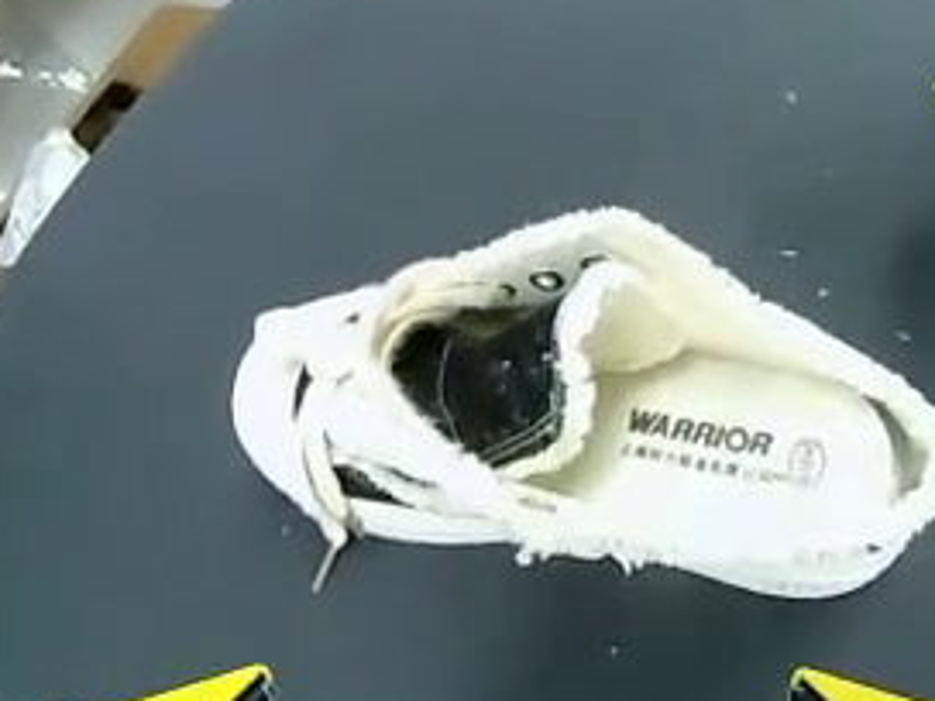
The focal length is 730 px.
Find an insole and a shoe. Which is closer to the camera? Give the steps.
Insole: pixel (709, 441), depth ~ 24.7 cm
Shoe: pixel (572, 390), depth ~ 17.4 cm
Comparison: 17.4 < 24.7
Answer: shoe
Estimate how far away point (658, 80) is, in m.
0.34
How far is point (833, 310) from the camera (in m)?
0.28
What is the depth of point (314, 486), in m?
0.24
